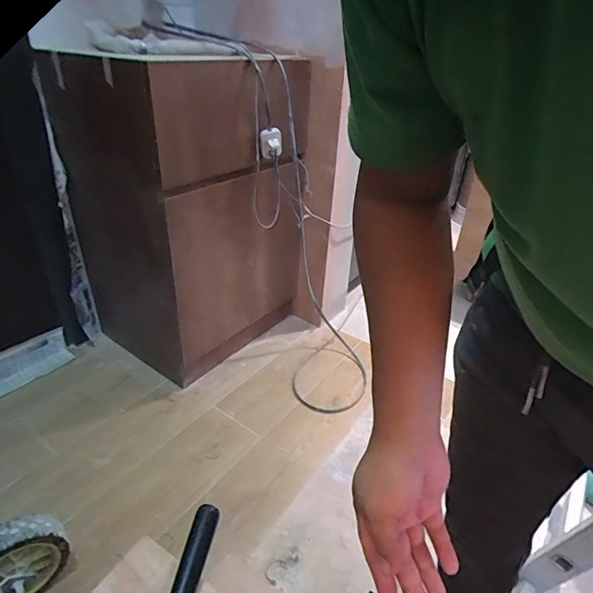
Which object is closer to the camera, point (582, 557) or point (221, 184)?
point (582, 557)

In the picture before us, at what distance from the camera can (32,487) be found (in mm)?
1048

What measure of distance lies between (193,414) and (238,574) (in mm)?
463

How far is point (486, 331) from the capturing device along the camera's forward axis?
1.692 ft

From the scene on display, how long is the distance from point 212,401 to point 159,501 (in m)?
0.325

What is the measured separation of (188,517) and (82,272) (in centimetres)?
86.2

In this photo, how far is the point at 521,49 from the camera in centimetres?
19.4

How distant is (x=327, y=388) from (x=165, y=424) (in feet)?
1.686

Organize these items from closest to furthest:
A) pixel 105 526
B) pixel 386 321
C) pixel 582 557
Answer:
pixel 386 321 → pixel 582 557 → pixel 105 526

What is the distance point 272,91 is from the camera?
110.0cm

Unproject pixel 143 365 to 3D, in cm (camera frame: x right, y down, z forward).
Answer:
(-51.8, 23.6, 142.6)

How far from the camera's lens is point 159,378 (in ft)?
4.494

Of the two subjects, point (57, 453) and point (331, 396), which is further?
point (331, 396)

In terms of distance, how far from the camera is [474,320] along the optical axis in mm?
531

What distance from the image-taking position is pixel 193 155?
1020mm

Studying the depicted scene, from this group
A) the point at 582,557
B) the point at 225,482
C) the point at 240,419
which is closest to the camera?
the point at 582,557

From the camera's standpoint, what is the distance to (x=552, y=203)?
0.723 feet

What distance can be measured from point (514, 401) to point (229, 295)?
913 mm

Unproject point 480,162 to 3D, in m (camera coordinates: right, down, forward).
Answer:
(0.116, -0.085, 0.266)

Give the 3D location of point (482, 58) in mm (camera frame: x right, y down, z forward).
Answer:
(94, -120, 211)

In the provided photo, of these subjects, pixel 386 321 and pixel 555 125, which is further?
pixel 386 321

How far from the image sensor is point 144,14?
3.643 feet

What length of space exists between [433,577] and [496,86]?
401mm
